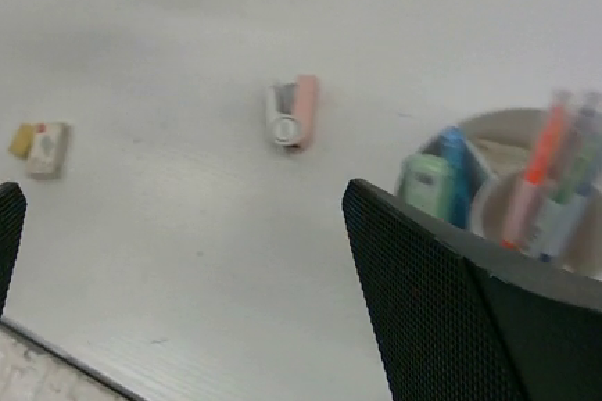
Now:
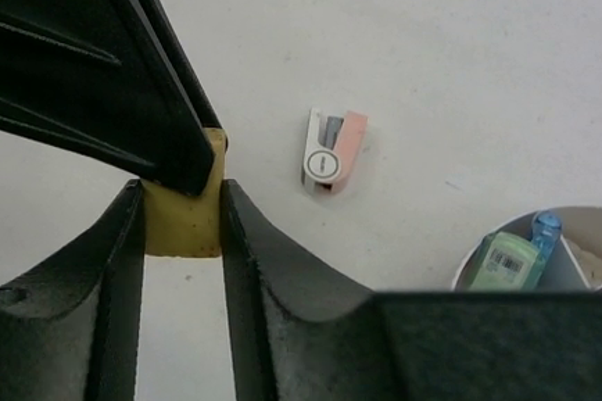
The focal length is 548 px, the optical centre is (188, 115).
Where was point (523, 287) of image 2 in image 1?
[441, 195]
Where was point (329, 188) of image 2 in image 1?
[297, 147]
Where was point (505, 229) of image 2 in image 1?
[420, 150]
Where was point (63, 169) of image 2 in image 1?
[77, 192]
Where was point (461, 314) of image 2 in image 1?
on the gripper
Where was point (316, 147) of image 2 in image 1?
[277, 116]
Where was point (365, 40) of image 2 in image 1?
[304, 5]
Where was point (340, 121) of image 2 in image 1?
[294, 86]
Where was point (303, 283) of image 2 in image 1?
on the gripper
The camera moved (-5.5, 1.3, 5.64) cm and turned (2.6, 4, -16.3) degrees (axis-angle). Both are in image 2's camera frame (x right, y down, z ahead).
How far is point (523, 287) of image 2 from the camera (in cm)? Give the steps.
Match in image 1: (441, 195)
Lens distortion: small
Without the rotation = (441, 195) rotated by (-2.6, -4, 16.3) degrees = (364, 279)
Parallax in x = 364 - 523 = -159 px
Pixels from centre = 364 - 188 = 176 px
Depth = (focal length * move right - pixels from centre * move ahead) / parallax = (548 * (-5.5) - 176 * 5.64) / (-159) = (-3014 - 992.64) / (-159) = -4006.64 / (-159) = 25.2 cm
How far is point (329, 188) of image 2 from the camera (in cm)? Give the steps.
Match in image 1: (297, 147)
Lens distortion: small
Without the rotation = (297, 147) rotated by (-2.6, -4, 16.3) degrees = (242, 195)
Parallax in x = 242 - 329 = -87 px
Pixels from centre = 242 - 188 = 54 px
Depth = (focal length * move right - pixels from centre * move ahead) / parallax = (548 * (-5.5) - 54 * 5.64) / (-87) = (-3014 - 304.56) / (-87) = -3318.56 / (-87) = 38.1 cm
